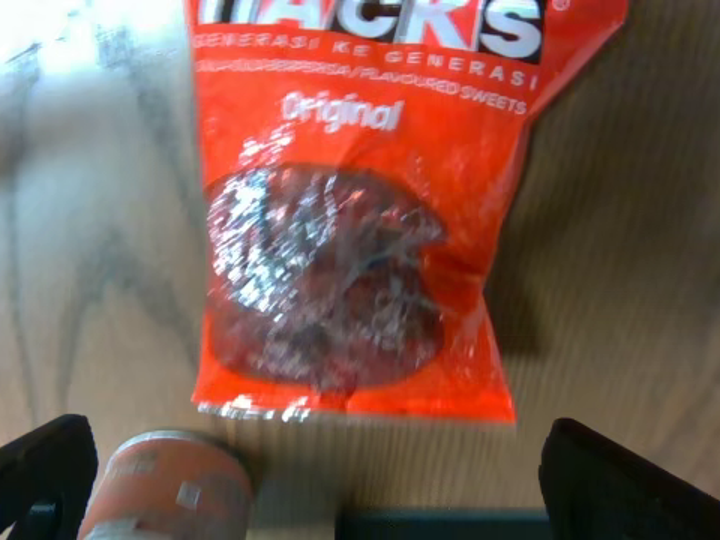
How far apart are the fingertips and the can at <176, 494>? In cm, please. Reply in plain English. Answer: Right now, the can at <176, 494> is 11.8 cm from the gripper tips.
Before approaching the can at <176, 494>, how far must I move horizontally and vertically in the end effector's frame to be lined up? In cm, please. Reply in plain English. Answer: In gripper coordinates, pointing the fingers straight at the can at <176, 494> calls for a shift of 5.2 cm to the left and 8.8 cm down.
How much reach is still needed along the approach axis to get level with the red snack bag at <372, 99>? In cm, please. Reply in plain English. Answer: Ignoring sideways offset, the red snack bag at <372, 99> is ahead of the fingertips along the gripper's pointing direction by 5.0 cm.
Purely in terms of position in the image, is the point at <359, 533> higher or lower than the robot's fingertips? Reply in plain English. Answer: In the image, the point at <359, 533> appears lower than the robot's fingertips.
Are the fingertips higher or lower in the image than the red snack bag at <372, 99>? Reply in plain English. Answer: The fingertips are lower in the image.
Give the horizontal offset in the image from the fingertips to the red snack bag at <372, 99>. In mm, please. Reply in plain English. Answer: The lateral shift required before the jaws line up with the red snack bag at <372, 99> is 15 mm to the right.
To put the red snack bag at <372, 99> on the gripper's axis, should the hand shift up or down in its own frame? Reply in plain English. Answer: In the tool frame, the vertical direction toward the red snack bag at <372, 99> is up.
